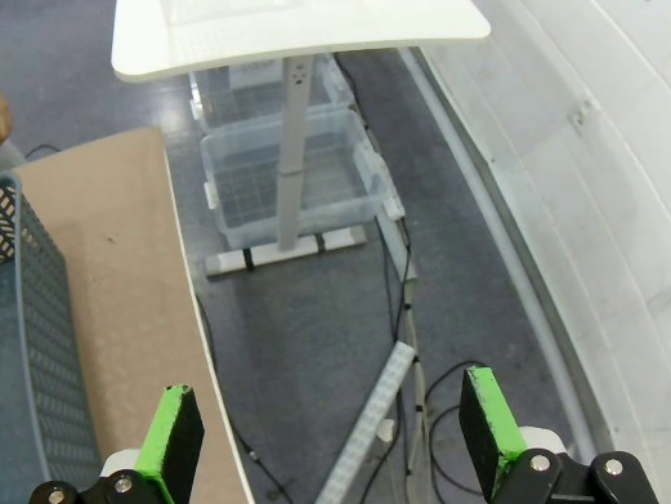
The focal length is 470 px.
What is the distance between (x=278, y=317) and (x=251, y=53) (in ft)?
2.938

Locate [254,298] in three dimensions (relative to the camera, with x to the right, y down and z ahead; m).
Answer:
(-0.241, 0.136, 1.372)

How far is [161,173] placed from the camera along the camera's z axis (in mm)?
483

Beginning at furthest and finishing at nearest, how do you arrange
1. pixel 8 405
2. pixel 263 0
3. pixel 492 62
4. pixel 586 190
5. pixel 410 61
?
1. pixel 410 61
2. pixel 492 62
3. pixel 586 190
4. pixel 263 0
5. pixel 8 405

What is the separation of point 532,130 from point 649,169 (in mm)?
456

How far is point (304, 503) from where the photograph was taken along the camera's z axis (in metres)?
1.131

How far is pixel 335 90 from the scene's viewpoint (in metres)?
1.662

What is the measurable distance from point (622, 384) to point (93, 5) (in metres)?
2.720

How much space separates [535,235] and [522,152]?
26.7 centimetres

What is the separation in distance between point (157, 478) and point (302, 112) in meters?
0.844

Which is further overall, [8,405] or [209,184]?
[209,184]

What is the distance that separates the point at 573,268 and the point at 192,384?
1.195 metres

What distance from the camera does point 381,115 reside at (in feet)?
5.666

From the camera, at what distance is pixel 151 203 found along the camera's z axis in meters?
0.467

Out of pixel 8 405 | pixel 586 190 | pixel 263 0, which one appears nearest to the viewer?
pixel 8 405

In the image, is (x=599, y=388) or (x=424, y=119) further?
(x=424, y=119)

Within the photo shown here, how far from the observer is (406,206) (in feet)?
5.104

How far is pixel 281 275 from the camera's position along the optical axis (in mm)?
1414

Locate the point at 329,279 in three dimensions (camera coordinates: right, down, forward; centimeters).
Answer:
(-2.0, 8.2, 142.3)

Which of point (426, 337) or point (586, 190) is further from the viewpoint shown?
point (426, 337)

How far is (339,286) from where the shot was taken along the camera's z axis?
4.644ft

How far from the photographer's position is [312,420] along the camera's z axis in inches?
48.55

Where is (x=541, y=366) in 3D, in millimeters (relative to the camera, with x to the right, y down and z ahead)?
(650, 360, 1352)
